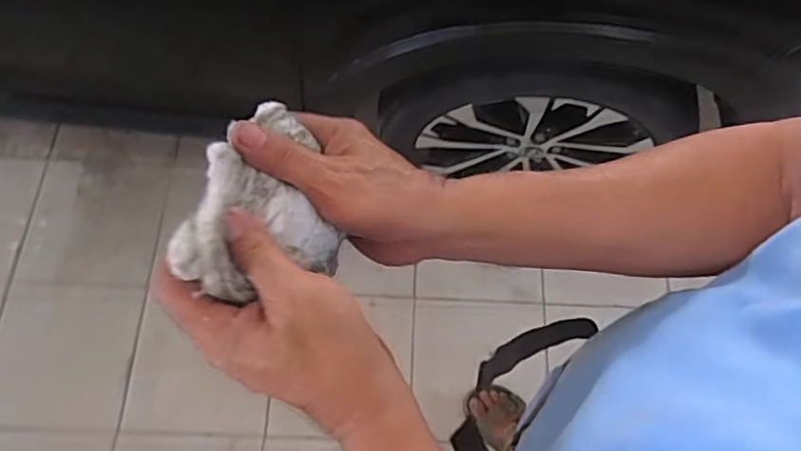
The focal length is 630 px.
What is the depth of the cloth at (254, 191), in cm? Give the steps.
Edges: (254, 111), (254, 300)
True span ≈ 10.9 cm
Span in pixels = 300 - 111 = 189 px
Distance = focal length * true span / span in pixels = 630 * 10.9 / 189 = 36.3 cm
